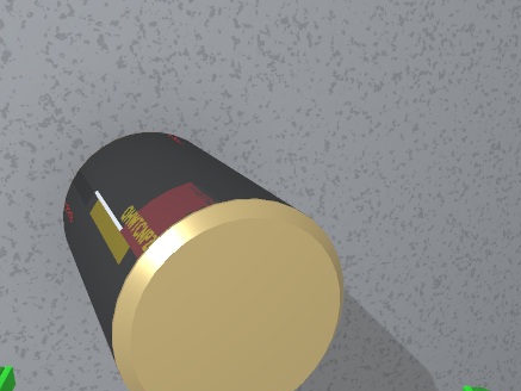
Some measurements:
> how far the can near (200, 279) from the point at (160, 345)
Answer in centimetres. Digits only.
2.2
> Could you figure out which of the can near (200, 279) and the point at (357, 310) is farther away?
point at (357, 310)
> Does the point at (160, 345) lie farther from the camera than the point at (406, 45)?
no
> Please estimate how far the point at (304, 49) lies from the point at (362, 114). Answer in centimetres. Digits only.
4.8
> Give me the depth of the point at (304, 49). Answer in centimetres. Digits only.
27.7
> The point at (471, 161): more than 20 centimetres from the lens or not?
yes
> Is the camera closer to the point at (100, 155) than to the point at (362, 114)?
yes
